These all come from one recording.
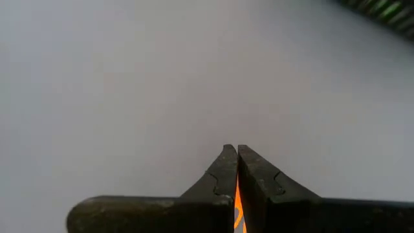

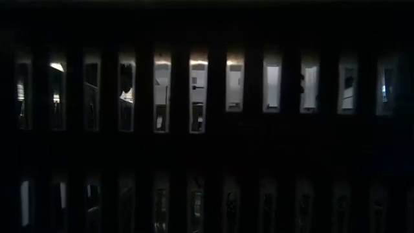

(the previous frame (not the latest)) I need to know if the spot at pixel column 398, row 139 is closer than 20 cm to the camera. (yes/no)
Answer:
Yes
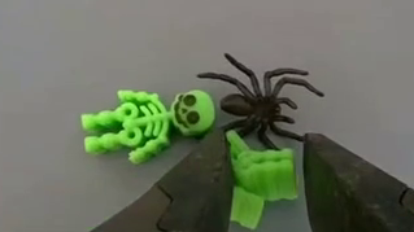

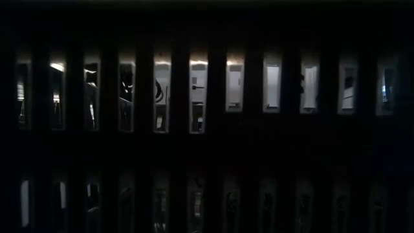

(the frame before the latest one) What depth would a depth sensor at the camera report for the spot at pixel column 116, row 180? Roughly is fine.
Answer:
11 cm
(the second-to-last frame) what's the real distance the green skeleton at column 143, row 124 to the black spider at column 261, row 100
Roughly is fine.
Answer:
3 cm
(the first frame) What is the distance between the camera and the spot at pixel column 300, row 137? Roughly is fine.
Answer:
14 cm
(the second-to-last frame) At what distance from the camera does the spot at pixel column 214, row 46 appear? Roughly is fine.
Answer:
11 cm
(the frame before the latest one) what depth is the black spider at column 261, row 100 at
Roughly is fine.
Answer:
11 cm
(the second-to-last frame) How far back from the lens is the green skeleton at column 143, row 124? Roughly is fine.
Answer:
11 cm
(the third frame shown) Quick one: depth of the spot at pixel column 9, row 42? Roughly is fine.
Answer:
11 cm
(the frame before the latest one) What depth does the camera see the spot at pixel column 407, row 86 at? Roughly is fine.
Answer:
11 cm
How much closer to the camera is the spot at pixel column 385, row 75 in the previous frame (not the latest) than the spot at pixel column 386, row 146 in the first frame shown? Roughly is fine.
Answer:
3 cm
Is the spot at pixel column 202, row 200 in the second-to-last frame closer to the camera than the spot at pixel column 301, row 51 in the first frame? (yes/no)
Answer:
Yes
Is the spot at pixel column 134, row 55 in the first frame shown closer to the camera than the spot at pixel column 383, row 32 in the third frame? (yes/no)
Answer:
No
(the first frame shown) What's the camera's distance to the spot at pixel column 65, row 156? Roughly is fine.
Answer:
14 cm
